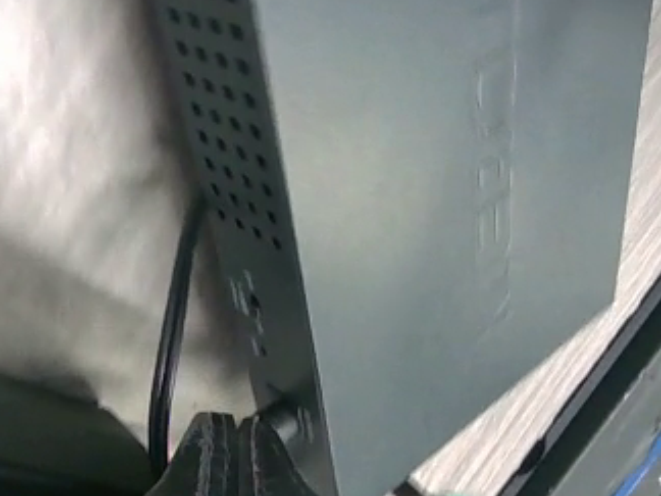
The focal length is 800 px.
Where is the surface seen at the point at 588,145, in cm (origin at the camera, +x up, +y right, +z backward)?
(2.2, 5.6, -18.3)

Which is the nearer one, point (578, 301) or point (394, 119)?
point (394, 119)

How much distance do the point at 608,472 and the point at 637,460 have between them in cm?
2.0

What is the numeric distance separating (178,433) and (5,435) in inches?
1.94

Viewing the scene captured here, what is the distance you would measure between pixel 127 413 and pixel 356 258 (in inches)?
2.56

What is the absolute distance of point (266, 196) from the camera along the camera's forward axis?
0.13 metres

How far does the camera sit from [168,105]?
5.79 inches

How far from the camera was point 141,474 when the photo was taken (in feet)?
0.54

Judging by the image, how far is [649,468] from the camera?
377 millimetres

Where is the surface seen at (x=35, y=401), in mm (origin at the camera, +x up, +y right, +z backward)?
(-30, -57, -149)

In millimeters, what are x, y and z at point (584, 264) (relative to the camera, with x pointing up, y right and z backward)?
(-5, 62, -204)

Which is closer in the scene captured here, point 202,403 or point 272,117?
point 272,117

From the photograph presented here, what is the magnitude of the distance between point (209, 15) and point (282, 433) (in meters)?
0.08

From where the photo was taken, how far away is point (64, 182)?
0.458 ft

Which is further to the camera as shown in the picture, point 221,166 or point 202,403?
point 202,403

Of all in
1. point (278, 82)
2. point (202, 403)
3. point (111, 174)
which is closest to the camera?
point (278, 82)

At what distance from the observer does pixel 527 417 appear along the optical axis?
0.944ft

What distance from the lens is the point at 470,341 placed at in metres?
0.18

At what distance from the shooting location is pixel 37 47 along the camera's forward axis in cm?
12.7

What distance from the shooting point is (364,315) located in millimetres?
150

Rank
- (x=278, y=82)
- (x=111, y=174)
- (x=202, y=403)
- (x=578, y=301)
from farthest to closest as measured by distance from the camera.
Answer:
(x=578, y=301) > (x=202, y=403) > (x=111, y=174) > (x=278, y=82)

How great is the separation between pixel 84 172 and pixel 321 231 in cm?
4.4

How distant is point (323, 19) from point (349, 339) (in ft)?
0.19
